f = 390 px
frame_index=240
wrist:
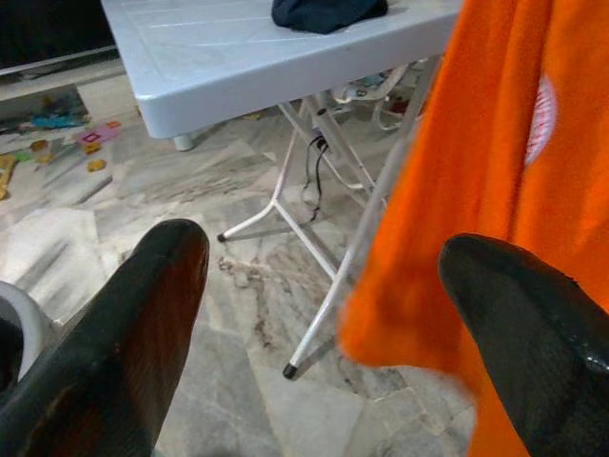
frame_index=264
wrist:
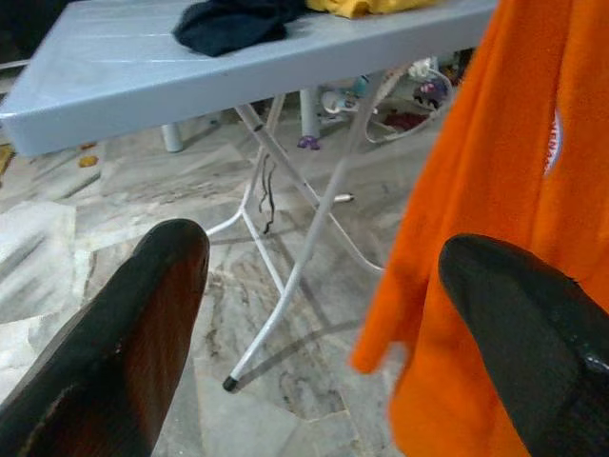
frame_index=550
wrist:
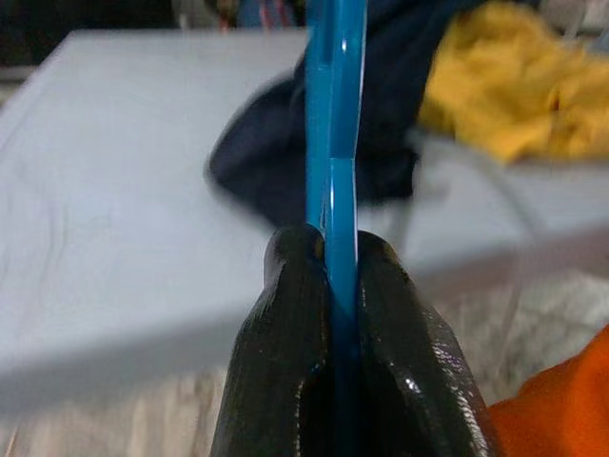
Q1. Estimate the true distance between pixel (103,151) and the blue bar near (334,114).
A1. About 11.5 in.

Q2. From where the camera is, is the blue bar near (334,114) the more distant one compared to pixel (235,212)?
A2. No.

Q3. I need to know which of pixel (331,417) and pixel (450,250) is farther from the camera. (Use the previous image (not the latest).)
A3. Pixel (331,417).

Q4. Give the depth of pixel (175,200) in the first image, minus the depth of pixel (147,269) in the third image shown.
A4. 51.1 in.

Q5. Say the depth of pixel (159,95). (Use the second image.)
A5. About 14.3 in.

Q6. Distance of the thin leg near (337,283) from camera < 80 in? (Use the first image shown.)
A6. Yes.

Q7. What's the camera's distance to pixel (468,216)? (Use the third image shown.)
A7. About 9.3 in.

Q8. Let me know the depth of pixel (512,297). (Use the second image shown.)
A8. About 2.9 in.

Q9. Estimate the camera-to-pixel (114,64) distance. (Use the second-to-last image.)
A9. About 16.6 in.

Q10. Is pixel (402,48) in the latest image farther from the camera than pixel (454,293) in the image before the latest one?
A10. Yes.

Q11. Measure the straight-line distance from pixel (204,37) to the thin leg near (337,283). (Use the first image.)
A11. About 23.9 in.

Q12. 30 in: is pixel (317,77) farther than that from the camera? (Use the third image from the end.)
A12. No.

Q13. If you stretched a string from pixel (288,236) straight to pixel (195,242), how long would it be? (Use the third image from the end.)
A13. About 45.9 in.

